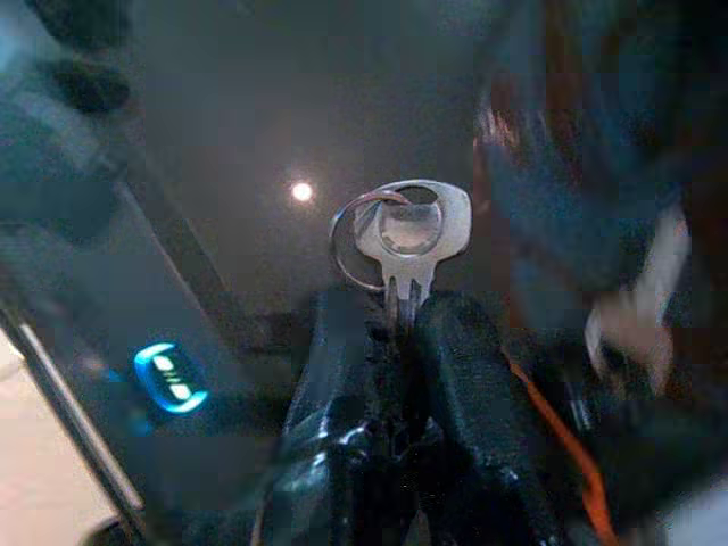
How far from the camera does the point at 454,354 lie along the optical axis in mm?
71

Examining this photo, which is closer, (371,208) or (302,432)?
(302,432)

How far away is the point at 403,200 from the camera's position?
109mm

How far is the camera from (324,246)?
0.11 meters

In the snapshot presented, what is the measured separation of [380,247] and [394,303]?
14mm

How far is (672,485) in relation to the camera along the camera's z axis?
107mm

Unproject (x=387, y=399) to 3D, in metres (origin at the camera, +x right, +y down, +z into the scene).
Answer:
(0.003, 0.018, 0.064)

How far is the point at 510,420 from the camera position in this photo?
0.06m

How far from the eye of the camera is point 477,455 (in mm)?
58

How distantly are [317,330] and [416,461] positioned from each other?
0.03 meters

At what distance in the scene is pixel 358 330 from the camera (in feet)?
0.25

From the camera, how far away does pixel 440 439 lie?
62 millimetres

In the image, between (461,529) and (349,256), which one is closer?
(461,529)

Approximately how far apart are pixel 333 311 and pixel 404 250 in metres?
0.03

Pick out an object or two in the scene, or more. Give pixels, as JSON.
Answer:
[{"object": "split ring", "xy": [332, 230]}]

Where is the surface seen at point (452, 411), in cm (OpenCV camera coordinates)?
(1.2, 1.9, 6.3)
